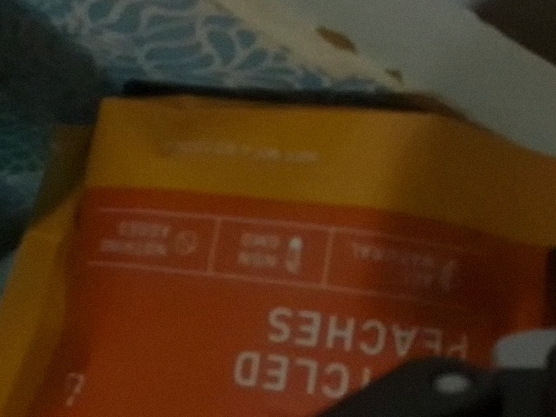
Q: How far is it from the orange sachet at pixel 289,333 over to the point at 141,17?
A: ~2.3 in.
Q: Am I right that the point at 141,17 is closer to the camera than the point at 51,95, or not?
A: Yes.
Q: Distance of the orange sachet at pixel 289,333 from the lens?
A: ~6.5 in.
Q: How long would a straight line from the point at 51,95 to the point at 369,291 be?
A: ~3.4 in.
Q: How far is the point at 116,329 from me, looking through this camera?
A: ~6.9 in.
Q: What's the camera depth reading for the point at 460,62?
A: ~7.1 in.
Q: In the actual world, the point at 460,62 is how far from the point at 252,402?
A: ~2.8 in.
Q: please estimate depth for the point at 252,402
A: ~6.4 in.
